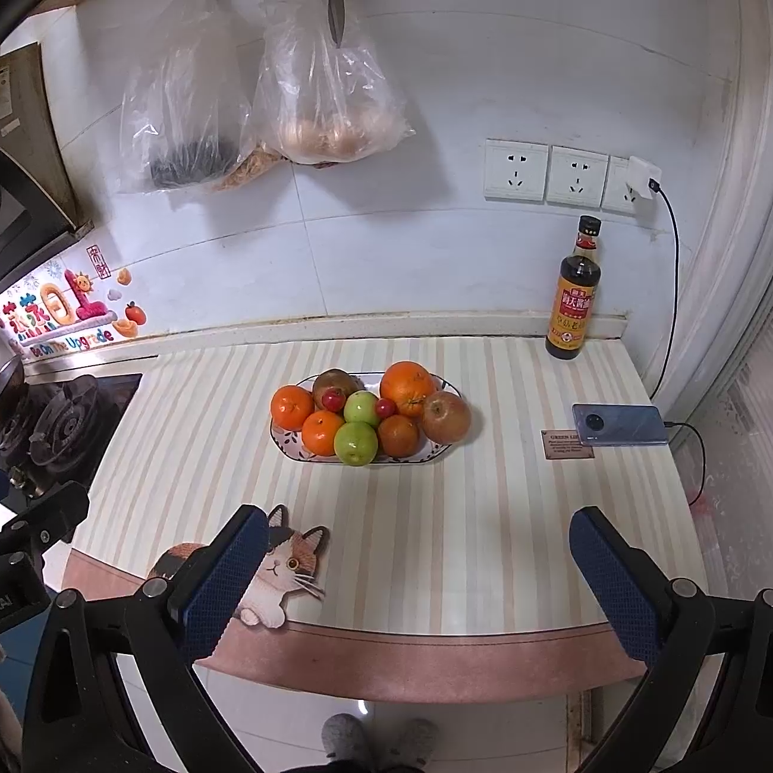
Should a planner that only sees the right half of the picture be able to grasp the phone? Yes.
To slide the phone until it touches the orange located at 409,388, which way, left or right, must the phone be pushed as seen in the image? Left.
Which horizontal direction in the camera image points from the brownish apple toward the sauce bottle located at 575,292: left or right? Right.
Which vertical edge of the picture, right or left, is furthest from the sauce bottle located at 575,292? Left.
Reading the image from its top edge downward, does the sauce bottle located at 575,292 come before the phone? Yes.
